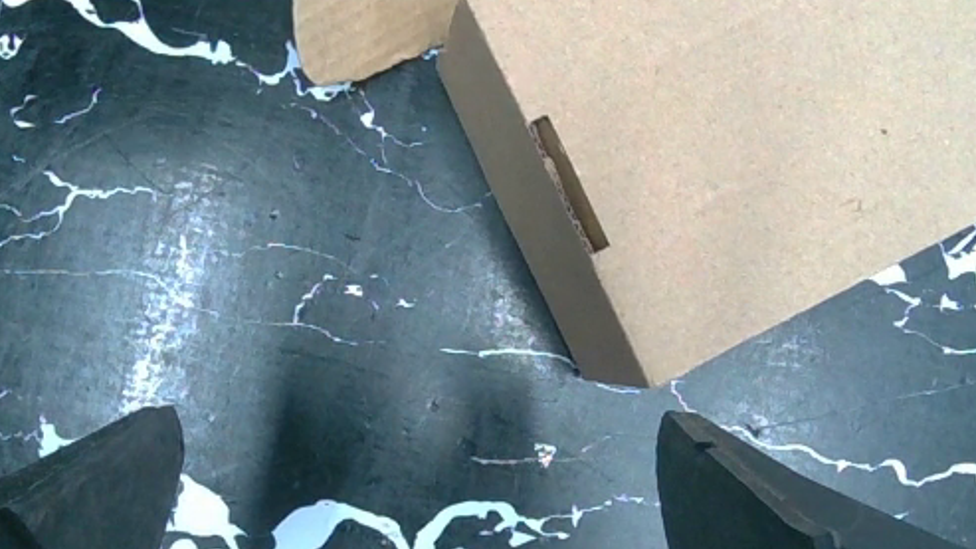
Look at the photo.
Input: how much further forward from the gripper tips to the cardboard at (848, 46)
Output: 8.0 cm
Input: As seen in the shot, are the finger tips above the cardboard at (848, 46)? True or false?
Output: false
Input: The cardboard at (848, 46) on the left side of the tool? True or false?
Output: false
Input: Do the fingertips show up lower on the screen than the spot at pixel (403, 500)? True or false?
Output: false
